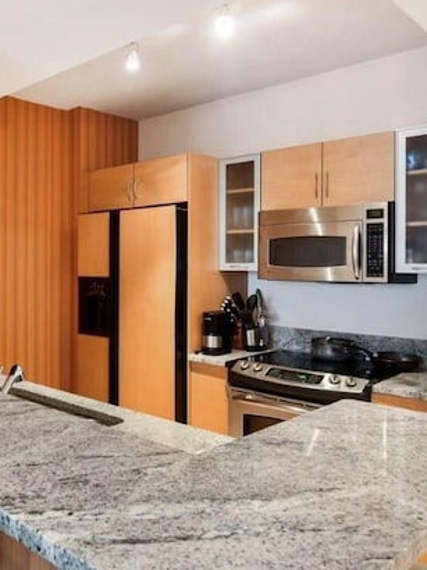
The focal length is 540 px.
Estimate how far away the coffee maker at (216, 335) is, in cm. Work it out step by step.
Edges: (218, 310), (218, 354)
Real span ≈ 27.1 cm
Apparent span = 354 − 310 = 44 px
Distance from the camera = focal length × real span ÷ apparent span = 540 × 27.1 ÷ 44 = 332.6 cm
